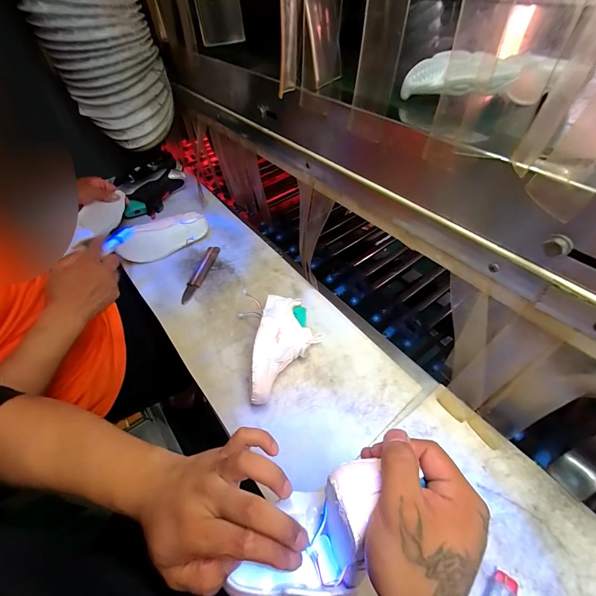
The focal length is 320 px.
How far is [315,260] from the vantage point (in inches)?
29.48

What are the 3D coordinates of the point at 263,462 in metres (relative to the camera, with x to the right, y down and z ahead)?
(-0.029, 0.138, 0.266)

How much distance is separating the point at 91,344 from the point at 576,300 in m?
0.78

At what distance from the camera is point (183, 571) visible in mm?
252

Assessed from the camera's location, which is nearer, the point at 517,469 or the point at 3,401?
the point at 3,401

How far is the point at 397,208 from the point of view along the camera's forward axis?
1.315 ft

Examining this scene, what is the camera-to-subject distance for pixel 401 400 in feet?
1.52

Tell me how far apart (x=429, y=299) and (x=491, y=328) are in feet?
0.93

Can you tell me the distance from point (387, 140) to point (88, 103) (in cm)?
68.7

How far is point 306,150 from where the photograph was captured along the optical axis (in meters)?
0.48

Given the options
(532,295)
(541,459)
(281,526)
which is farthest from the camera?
(541,459)

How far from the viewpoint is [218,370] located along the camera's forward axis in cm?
51.3

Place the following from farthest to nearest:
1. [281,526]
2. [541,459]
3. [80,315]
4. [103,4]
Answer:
[103,4]
[80,315]
[541,459]
[281,526]

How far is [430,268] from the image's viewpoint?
68.1 cm

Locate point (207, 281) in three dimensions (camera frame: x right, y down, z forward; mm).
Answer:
(-186, -33, 648)

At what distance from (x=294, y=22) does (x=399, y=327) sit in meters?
0.48

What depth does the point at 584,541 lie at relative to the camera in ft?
1.14

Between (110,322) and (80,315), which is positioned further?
(110,322)

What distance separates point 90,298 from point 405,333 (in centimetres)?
54.4

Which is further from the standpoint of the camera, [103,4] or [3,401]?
[103,4]

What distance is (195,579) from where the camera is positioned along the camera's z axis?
0.25 metres

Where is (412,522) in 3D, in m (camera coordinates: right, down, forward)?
(0.072, 0.140, 0.198)

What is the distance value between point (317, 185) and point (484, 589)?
21.20 inches
